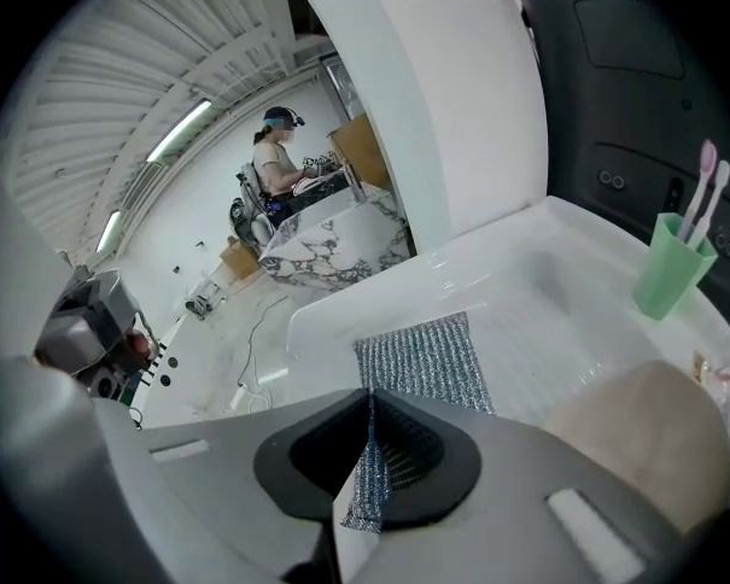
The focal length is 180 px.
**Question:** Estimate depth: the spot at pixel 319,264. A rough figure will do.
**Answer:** approx. 60 cm

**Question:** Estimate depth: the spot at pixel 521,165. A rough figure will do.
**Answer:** approx. 21 cm

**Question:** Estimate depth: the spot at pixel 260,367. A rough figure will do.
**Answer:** approx. 143 cm

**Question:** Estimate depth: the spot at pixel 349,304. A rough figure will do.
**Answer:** approx. 24 cm

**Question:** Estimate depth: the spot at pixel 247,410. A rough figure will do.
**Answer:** approx. 115 cm

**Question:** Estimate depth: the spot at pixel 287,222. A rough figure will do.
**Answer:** approx. 88 cm

